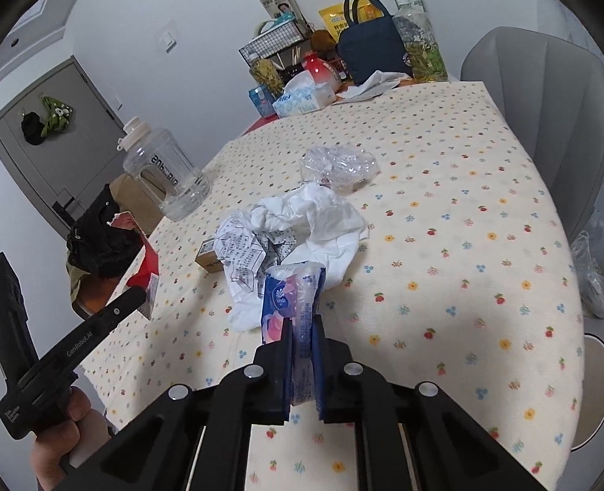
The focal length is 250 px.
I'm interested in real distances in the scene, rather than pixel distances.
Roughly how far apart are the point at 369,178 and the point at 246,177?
244 millimetres

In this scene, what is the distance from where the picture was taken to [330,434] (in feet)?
0.386

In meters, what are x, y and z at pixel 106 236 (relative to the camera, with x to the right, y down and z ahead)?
(-0.602, -0.039, 0.584)

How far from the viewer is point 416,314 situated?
14.8 cm

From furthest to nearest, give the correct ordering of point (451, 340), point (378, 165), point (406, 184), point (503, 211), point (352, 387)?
1. point (378, 165)
2. point (406, 184)
3. point (503, 211)
4. point (451, 340)
5. point (352, 387)

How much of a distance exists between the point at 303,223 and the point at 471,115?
0.332 m

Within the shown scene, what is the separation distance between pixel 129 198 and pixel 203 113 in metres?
0.804

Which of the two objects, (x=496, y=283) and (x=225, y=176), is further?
(x=225, y=176)

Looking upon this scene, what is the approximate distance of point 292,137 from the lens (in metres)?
0.473

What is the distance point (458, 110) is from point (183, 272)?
49.6 centimetres

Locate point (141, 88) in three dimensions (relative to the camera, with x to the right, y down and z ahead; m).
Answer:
(-0.991, -1.004, 1.056)

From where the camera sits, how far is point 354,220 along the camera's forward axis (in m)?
0.202

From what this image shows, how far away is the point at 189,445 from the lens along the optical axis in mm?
47

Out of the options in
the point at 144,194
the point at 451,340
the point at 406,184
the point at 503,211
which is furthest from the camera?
the point at 144,194

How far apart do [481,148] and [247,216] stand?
0.278m

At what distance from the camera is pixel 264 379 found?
0.072 m

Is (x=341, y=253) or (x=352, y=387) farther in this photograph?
(x=341, y=253)

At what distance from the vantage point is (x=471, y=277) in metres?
0.144

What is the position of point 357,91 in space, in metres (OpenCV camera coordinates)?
(0.141, -0.395, 0.529)

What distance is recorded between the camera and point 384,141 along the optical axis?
1.016 feet

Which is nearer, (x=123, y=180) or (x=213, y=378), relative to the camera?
(x=213, y=378)

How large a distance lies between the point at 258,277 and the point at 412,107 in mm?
396

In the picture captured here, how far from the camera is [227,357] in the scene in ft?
0.623
